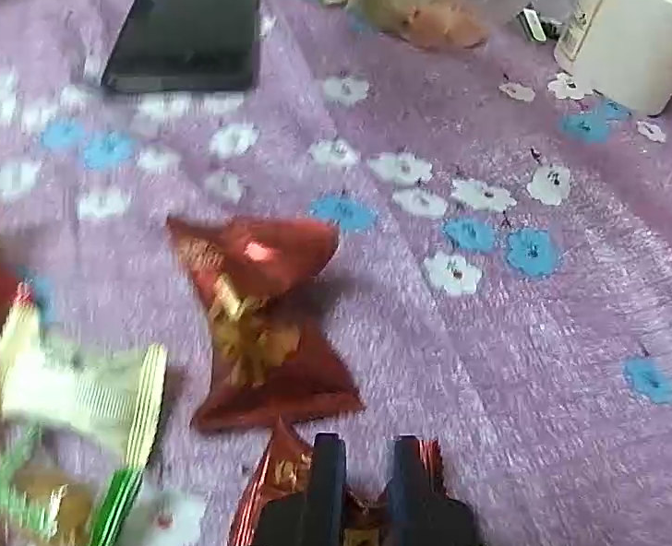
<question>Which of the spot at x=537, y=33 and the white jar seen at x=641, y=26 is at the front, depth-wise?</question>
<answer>the white jar seen at x=641, y=26</answer>
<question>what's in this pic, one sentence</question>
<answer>A gripper's dark jaws over shiny wrapped sweets on a purple flowered cloth, with a dark phone-like object and a white container further back.</answer>
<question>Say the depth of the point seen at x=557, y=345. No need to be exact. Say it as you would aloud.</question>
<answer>nineteen centimetres</answer>
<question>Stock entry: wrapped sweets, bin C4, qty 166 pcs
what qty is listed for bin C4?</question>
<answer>166 pcs</answer>
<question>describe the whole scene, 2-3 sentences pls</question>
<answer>A purple cloth with white and blue flower shapes covers the surface, and small packets in red, pale yellow and green wrappers lie on it. A flat black object that looks like a phone is at the top left, and part of a white container is at the top right. Two dark gripper fingers reach in from the bottom edge.</answer>
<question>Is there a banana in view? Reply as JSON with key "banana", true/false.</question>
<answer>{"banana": false}</answer>
